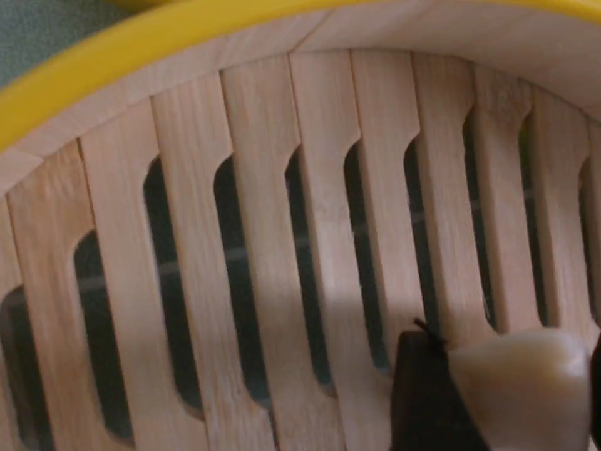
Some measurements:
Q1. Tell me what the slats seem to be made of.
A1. Wood or bamboo

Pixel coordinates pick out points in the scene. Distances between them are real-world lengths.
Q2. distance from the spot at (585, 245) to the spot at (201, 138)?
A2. 3.5 inches

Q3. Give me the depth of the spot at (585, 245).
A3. 5.1 inches

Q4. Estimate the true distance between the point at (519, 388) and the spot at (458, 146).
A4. 2.0 inches

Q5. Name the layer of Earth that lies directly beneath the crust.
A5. The mantle

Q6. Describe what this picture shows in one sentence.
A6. A close-up view into a round, slatted steamer-like basket with a yellow rim, with a pale, smooth object between dark gripper fingers at the lower right.

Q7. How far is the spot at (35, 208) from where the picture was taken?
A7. 4.0 inches

